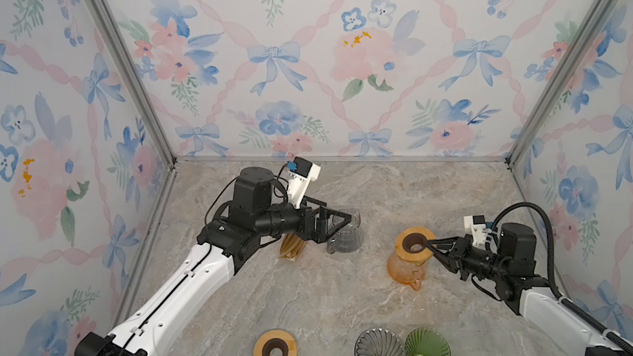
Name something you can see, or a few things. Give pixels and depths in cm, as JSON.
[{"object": "green glass dripper", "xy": [428, 349], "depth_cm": 82.6}, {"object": "coffee filter pack orange clip", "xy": [291, 247], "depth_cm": 97.0}, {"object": "orange glass carafe", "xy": [403, 274], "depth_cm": 97.3}, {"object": "wooden dripper ring", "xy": [275, 351], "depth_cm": 83.6}, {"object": "grey glass carafe", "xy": [349, 239], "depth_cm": 97.2}, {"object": "grey glass dripper", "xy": [380, 354], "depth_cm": 81.4}]
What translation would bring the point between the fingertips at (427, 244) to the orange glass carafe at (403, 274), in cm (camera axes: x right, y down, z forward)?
-2.9, 9.8, 11.7
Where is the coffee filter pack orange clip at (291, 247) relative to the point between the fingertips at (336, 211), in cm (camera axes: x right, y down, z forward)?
-11.2, 10.7, 22.9
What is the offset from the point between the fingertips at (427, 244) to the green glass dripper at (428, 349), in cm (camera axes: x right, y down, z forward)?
-0.7, 23.9, -3.0
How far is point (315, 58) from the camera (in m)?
1.011
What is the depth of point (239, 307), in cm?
90.6
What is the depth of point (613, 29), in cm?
86.9
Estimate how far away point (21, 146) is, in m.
0.636
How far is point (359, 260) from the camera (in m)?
1.002
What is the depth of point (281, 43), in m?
0.978
